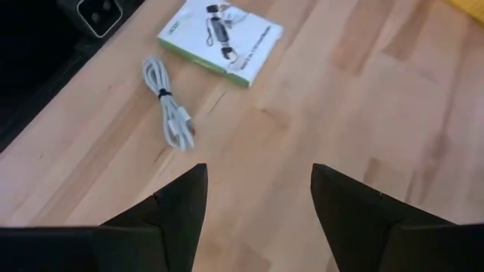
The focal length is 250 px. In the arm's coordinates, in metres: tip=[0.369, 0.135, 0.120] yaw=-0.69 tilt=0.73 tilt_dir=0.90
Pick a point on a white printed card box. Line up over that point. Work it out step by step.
White printed card box: pixel (220, 38)
Going straight down, the gripper lands at: (254, 204)
Error right in the picture ≈ -0.035 m
Error up in the picture ≈ 0.172 m
Picture right, in the arm's axes = (cos(yaw), sin(yaw)) = (cos(-0.69), sin(-0.69)) = (0.771, -0.637)
Picture up, in the arm's axes = (-sin(yaw), cos(yaw)) = (0.637, 0.771)
Move = error right · picture right + error up · picture up = -0.035 · (0.771, -0.637) + 0.172 · (0.637, 0.771) = (0.083, 0.155) m
New position = tip + move = (0.369, 0.135) + (0.083, 0.155) = (0.452, 0.290) m
Distance to move = √(0.083² + 0.155²) = 0.176 m
Already lined up (within 0.02 m)? 0.176 ≥ 0.02, so no
